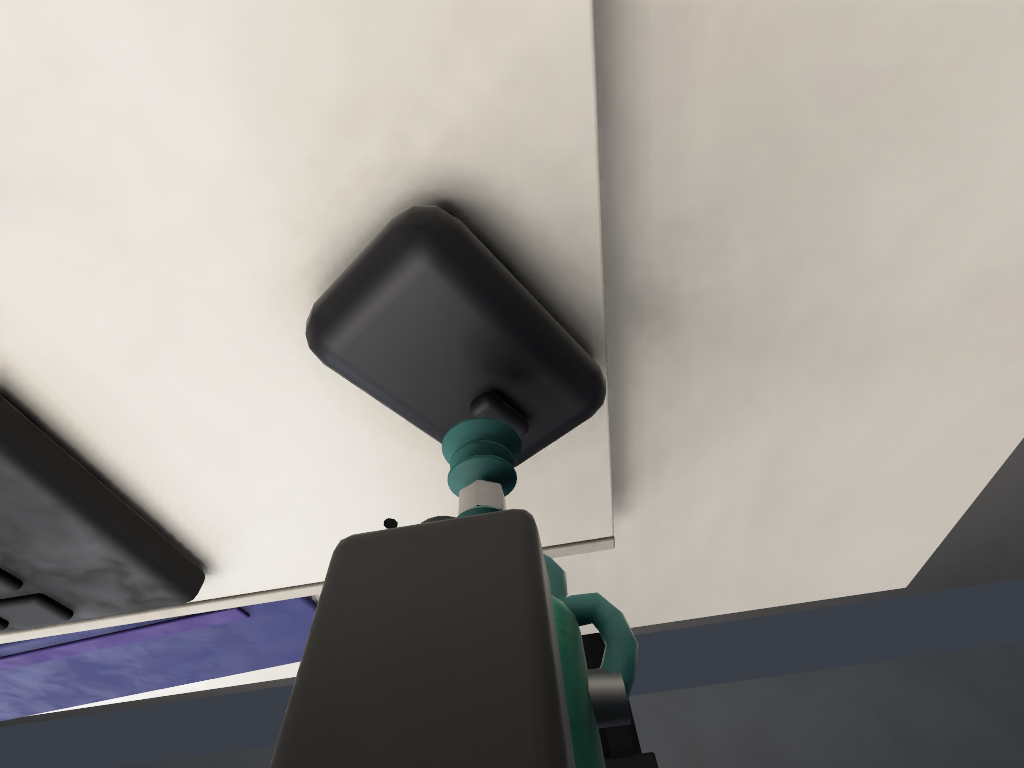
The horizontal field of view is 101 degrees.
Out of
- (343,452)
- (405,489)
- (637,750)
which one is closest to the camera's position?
(343,452)

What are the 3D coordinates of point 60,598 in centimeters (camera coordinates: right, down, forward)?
(-25.8, 12.3, 24.4)

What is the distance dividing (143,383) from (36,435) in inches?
2.26

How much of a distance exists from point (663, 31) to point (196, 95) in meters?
0.153

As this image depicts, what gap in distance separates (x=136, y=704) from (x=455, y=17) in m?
3.464

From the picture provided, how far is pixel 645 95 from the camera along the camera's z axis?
15.9 centimetres

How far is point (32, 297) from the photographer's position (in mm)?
161

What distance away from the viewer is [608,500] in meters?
0.259

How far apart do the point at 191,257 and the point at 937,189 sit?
30.8 cm

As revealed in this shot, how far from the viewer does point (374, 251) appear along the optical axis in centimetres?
13.6

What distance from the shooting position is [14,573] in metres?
0.227

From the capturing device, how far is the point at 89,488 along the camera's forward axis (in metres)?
0.210

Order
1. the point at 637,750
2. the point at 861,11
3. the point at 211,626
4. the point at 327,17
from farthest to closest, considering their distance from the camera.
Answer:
the point at 637,750 > the point at 211,626 > the point at 861,11 > the point at 327,17

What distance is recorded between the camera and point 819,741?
241.3 cm

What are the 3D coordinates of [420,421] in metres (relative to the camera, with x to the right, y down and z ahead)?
(-0.037, 0.015, 0.171)

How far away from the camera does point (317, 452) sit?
8.63 inches

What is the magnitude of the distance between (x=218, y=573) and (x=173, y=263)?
21.7 cm

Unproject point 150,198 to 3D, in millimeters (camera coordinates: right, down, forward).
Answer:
(-122, -63, 144)

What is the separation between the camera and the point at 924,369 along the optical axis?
24.9 centimetres

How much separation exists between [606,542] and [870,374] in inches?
7.34

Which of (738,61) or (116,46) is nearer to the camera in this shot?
(116,46)

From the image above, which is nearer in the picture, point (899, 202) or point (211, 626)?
point (899, 202)

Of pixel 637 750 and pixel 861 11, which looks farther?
pixel 637 750
